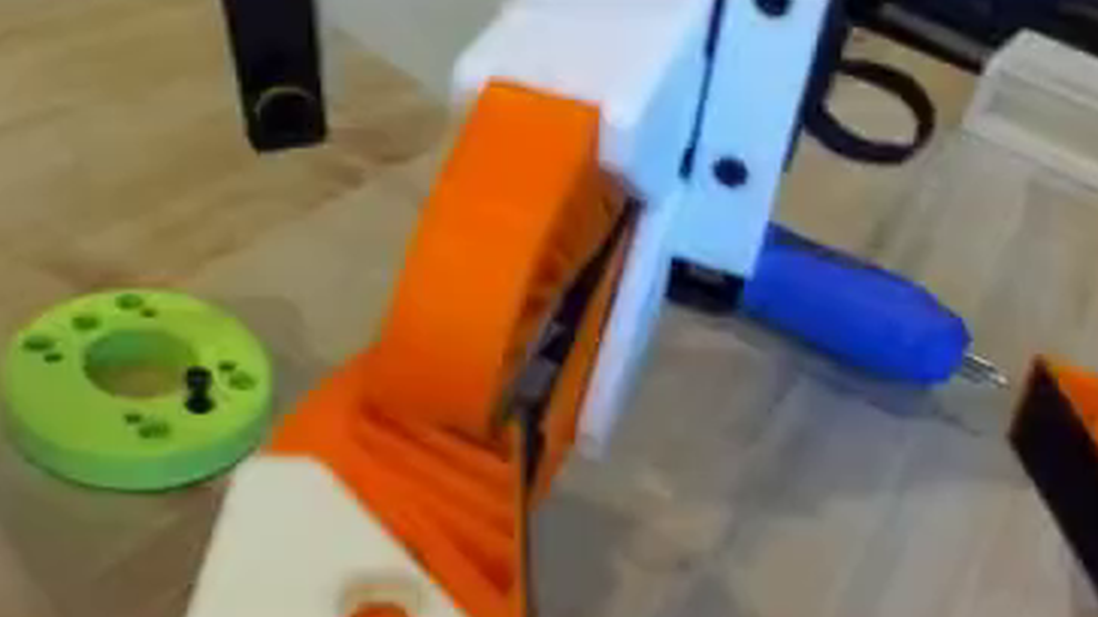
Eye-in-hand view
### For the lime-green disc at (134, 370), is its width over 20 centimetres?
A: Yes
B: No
B

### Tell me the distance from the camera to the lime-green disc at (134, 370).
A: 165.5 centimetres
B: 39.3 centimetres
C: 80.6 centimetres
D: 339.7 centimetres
B

